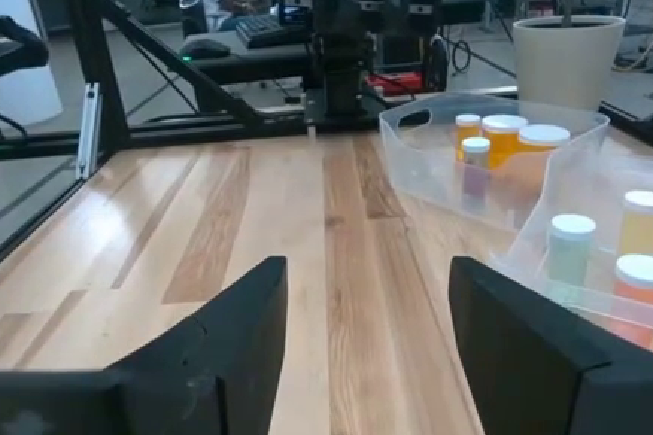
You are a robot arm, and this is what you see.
how far r the fingers from the yellowish bottle located at 644,203
Tell me briefly. Answer: 314 millimetres in a straight line.
Give me the fingertip distance to the white cap located at 644,271. Tell me briefly. Answer: Roughly 237 millimetres.
